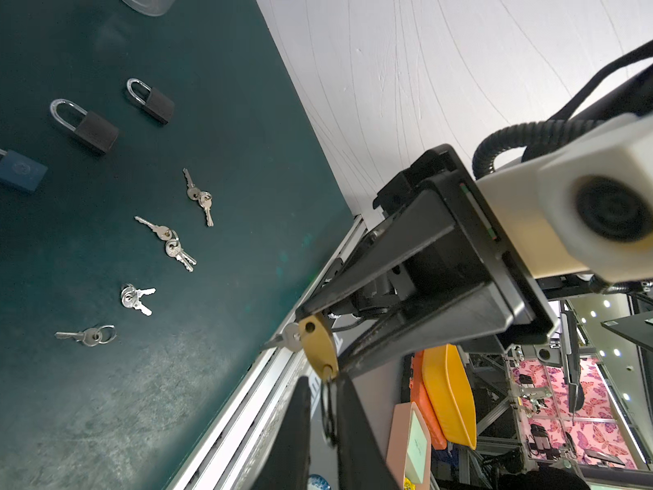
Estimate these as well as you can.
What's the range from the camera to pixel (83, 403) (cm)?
approximately 22.1 cm
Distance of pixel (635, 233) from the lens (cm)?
approximately 7.0 cm
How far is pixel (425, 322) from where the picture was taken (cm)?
approximately 11.7 cm
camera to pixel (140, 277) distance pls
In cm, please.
approximately 27.5 cm
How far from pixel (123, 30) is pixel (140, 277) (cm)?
approximately 27.9 cm
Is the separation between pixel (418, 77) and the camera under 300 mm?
no
